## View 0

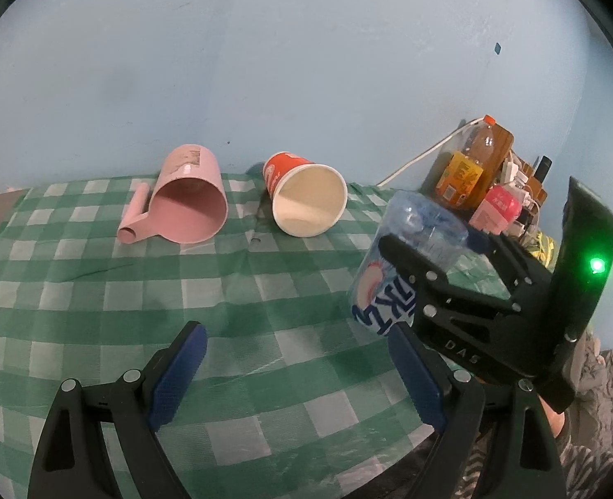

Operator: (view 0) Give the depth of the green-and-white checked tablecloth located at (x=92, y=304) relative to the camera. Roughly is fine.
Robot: Close to 0.14 meters.
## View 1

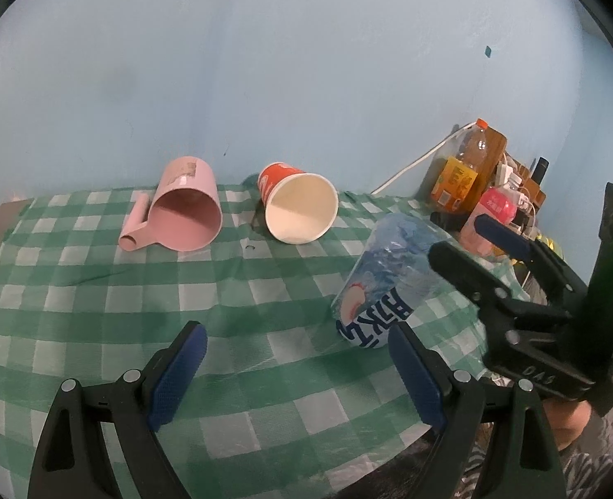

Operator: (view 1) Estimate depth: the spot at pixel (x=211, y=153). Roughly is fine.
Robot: Depth: 0.33 meters.
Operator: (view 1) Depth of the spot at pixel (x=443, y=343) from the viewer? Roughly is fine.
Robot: Estimated at 0.25 meters.
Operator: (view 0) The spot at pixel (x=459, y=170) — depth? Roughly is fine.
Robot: I'd estimate 0.49 meters.
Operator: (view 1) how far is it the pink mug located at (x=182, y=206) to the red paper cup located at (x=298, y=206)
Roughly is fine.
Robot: ~0.16 meters
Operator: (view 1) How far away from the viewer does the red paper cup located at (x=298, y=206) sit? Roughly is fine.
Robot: I'd say 0.35 meters.
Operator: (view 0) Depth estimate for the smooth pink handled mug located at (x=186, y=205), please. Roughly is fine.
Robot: Depth: 0.26 meters.
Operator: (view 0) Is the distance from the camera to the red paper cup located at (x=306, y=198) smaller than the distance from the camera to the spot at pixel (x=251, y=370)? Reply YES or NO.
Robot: NO
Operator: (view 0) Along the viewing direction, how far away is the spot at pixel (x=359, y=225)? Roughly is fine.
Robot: It's 0.36 meters away.
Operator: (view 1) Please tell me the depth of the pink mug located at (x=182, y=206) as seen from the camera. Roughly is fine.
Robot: The depth is 0.28 meters.
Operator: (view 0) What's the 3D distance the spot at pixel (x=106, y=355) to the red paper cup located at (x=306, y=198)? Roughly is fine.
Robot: About 0.29 meters.
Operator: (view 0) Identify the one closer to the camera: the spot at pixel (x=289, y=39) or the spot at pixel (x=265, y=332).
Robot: The spot at pixel (x=265, y=332) is closer to the camera.
